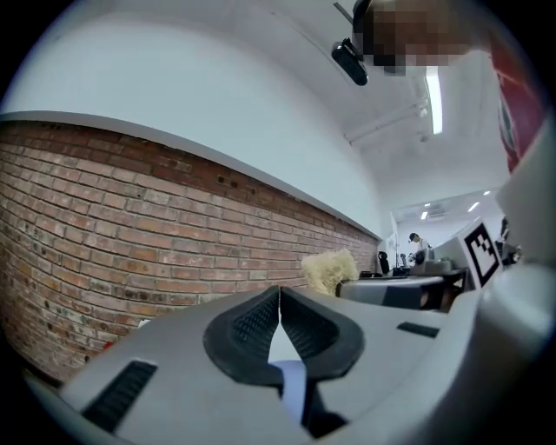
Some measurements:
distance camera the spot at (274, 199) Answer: 85.5 cm.
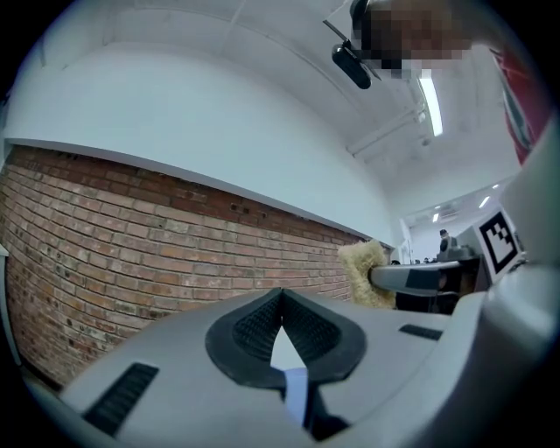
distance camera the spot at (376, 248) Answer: 13.4 cm.
